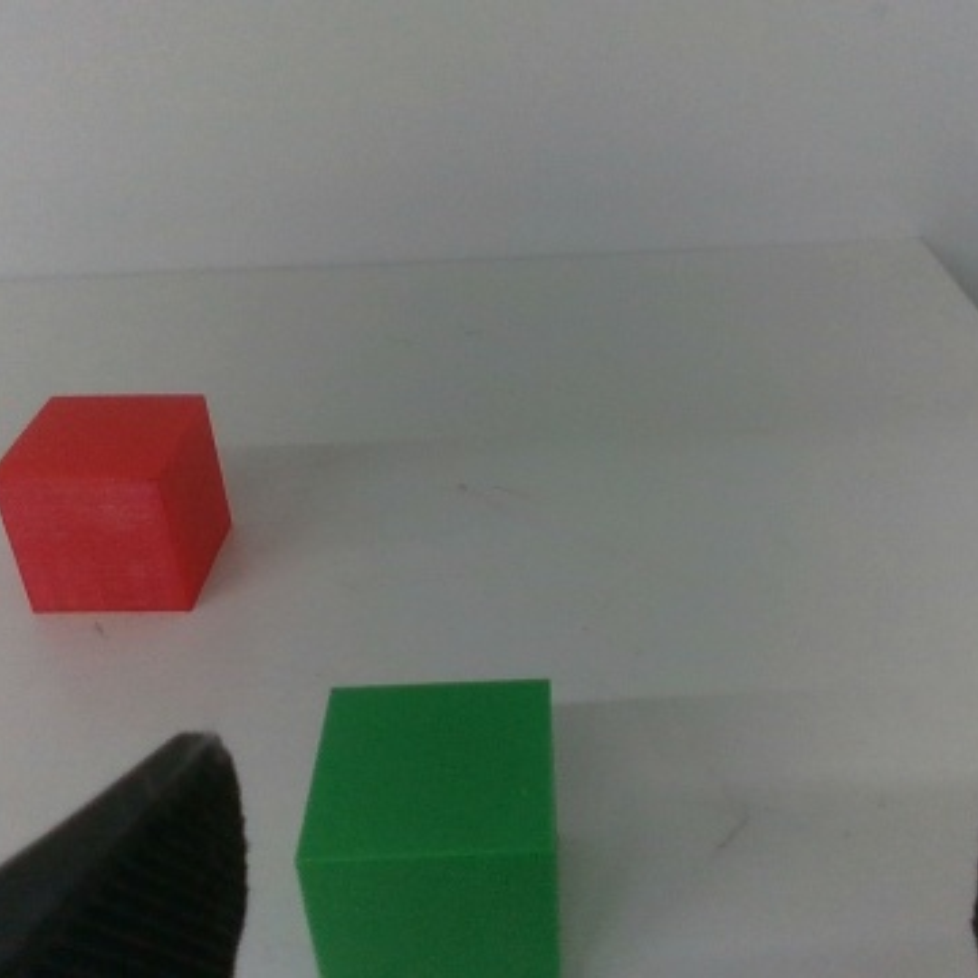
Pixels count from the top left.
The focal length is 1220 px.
<question>Along the approach vector, what's the offset from the TCP to the green cube @ <427, 843>? Reply in plain English.</question>
<answer>The green cube @ <427, 843>: 9.6 cm.</answer>
<question>Left of the end effector or right of it, where's the green cube @ <427, 843>? Reply in plain English.</question>
<answer>I'm going with left.</answer>
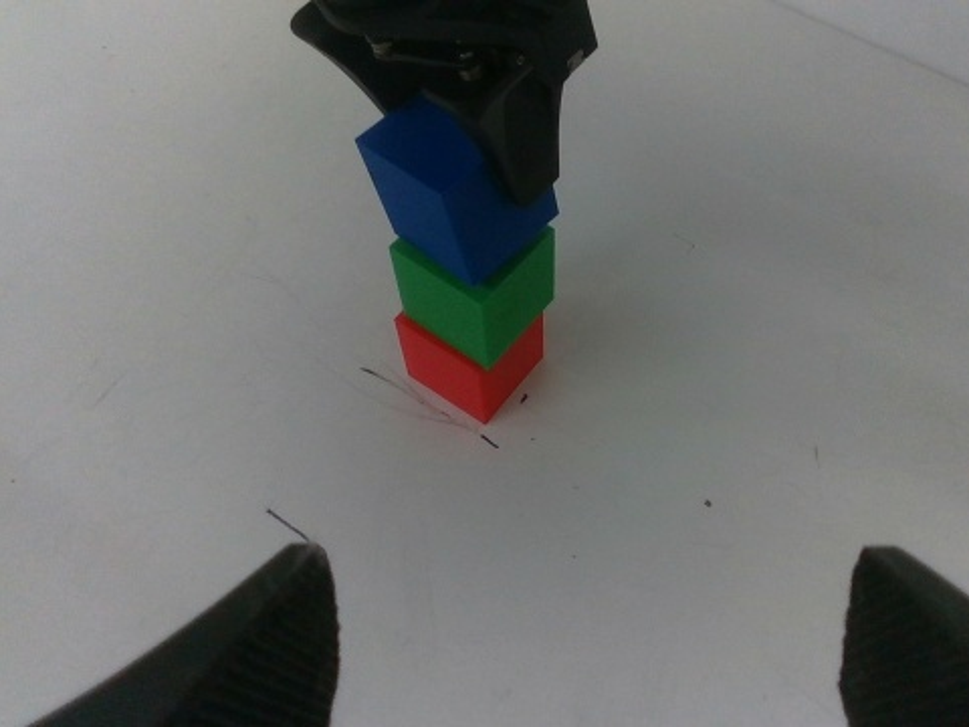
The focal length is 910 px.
<question>Along the approach vector, what's the offset from the TCP to the blue cube @ <455, 215>? Reply in plain English.</question>
<answer>The blue cube @ <455, 215>: 22.0 cm.</answer>
<question>Left of the end effector or right of it, where's the green cube @ <477, 316>? Reply in plain English.</question>
<answer>I'm going with left.</answer>
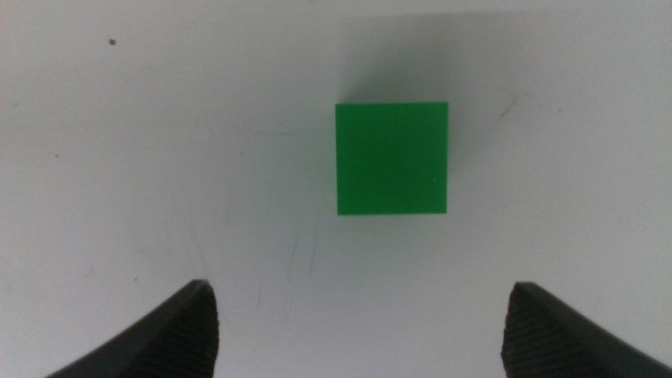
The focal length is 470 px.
<question>Along the approach vector, what's the offset from the TCP to the green cube @ <391, 134>? Reply in plain English.</question>
<answer>The green cube @ <391, 134>: 9.6 cm.</answer>
<question>Left of the end effector or right of it, where's the green cube @ <391, 134>? Reply in plain English.</question>
<answer>I'm going with right.</answer>
